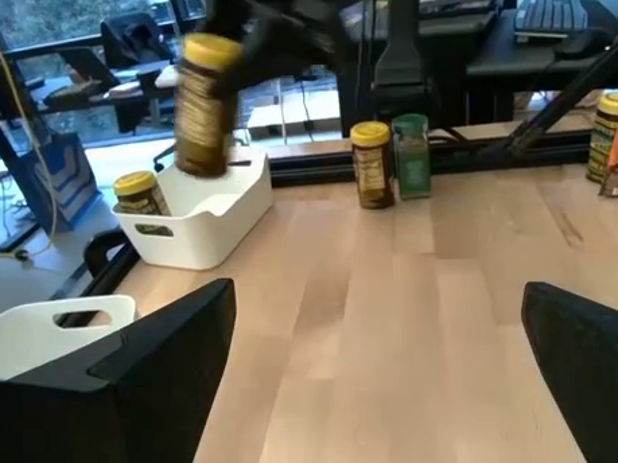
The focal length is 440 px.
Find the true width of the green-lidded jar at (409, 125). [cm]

4.1

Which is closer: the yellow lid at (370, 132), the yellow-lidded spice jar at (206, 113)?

yellow-lidded spice jar

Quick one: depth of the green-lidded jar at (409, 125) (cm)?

55.3

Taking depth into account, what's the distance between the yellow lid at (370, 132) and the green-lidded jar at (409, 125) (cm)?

5.3

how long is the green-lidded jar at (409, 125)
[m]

0.109

